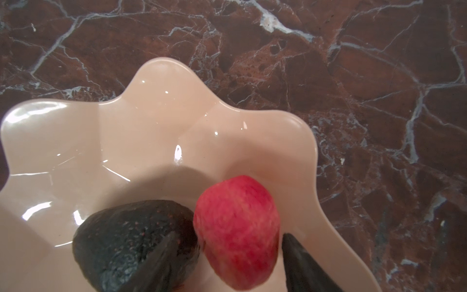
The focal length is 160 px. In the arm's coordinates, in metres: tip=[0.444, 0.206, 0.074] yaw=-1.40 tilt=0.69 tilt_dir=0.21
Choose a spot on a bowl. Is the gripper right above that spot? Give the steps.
Bowl: pixel (156, 143)
Going straight down, the gripper lands at: (225, 240)
Gap right in the picture: about -0.059 m
Gap up in the picture: about 0.061 m
Picture right, in the arm's axes = (cos(yaw), sin(yaw)) = (cos(-1.40), sin(-1.40)) = (0.170, -0.985)
Picture up, in the arm's axes = (-sin(yaw), cos(yaw)) = (0.985, 0.170)
Move = gap right * picture right + gap up * picture up = -0.059 * (0.170, -0.985) + 0.061 * (0.985, 0.170) = (0.050, 0.068) m
New position = tip + move = (0.444, 0.206) + (0.050, 0.068) = (0.494, 0.274) m
Distance to move = sqrt(0.050^2 + 0.068^2) = 0.084 m
Lined up (within 0.02 m)? 0.084 >= 0.02, so no
